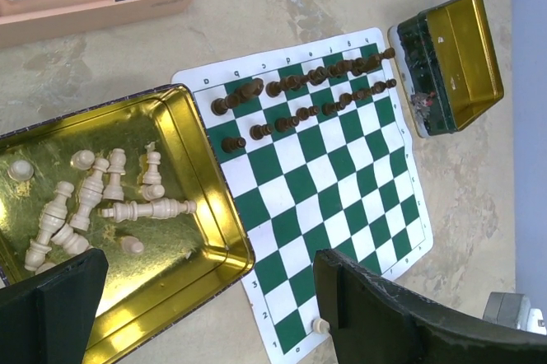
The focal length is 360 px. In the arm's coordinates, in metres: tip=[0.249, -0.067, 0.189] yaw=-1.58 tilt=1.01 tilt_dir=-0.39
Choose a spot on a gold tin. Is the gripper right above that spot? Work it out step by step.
Gold tin: at (197, 259)
Spot straight below the gripper: (117, 240)
Offset right in the image ≈ 0.075 m
Offset up in the image ≈ -0.019 m
Image right, in the arm's axes = (cos(yaw), sin(yaw)) = (cos(-1.58), sin(-1.58)) = (-0.009, -1.000)
Image up, in the arm's axes = (-sin(yaw), cos(yaw)) = (1.000, -0.009)
Move = offset right · image right + offset up · image up = 0.075 · (-0.009, -1.000) + (-0.019) · (1.000, -0.009) = (-0.020, -0.075) m
Target = tip + move = (0.249, -0.067) + (-0.020, -0.075) = (0.229, -0.142) m
Distance to move = √((-0.020)² + (-0.075)²) = 0.078 m
Lined up (within 0.02 m)? 0.078 ≥ 0.02, so no
